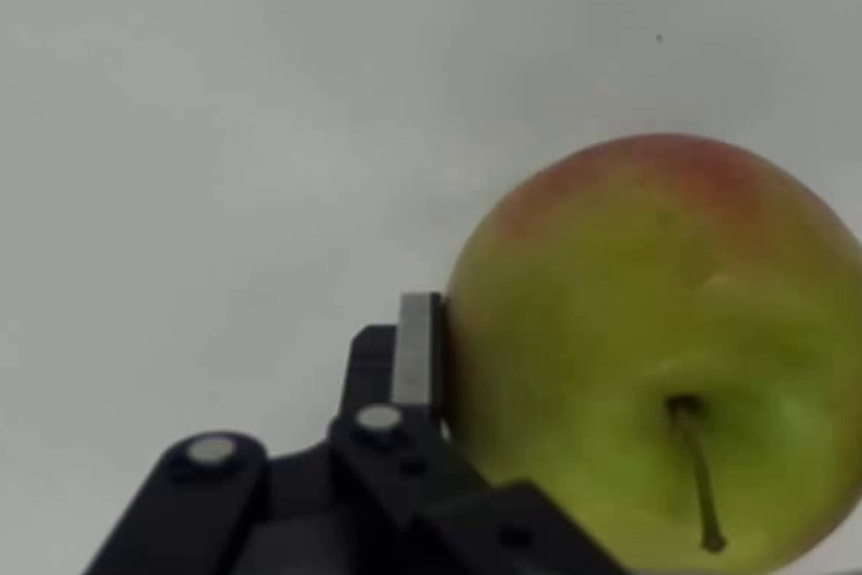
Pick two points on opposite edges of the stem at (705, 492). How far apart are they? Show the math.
Real size ≈ 2.1 cm
Edge pixels: (682, 396), (720, 551)
Size in the image = √((720 − 682)² + (551 − 396)²) = 160 px
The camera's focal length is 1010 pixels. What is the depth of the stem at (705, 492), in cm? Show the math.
Depth = focal length × real size ÷ size in the image = 1010 × 2.1 ÷ 160 = 13.3 cm
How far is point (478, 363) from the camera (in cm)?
14.7
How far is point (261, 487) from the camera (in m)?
0.114
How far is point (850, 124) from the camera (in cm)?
19.7
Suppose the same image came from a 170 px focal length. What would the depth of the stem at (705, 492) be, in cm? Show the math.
Depth = focal length × real size ÷ size in the image = 170 × 2.1 ÷ 160 = 2.2 cm
